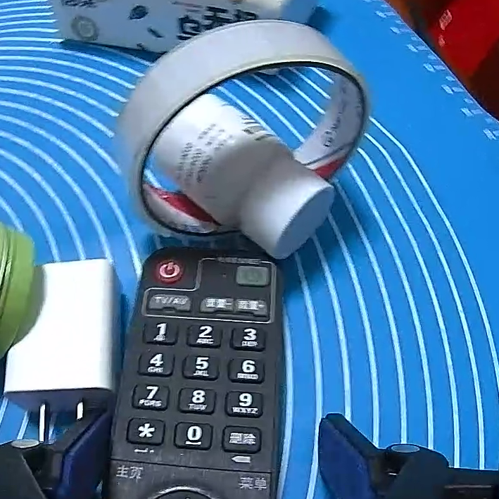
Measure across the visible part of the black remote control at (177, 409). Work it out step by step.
Actual size ≈ 4.8 cm
Edges: (116, 403), (279, 419)
Size in the image = √((279 − 116)² + (419 − 403)²) = 164 px
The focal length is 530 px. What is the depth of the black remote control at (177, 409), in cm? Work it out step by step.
Distance from the camera = focal length × actual size ÷ size in the image = 530 × 4.8 ÷ 164 = 15.5 cm
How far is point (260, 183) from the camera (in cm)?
17.1
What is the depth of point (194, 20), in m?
0.231
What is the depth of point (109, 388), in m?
0.155
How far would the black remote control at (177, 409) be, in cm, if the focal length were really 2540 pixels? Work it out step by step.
Distance from the camera = focal length × actual size ÷ size in the image = 2540 × 4.8 ÷ 164 = 74.3 cm
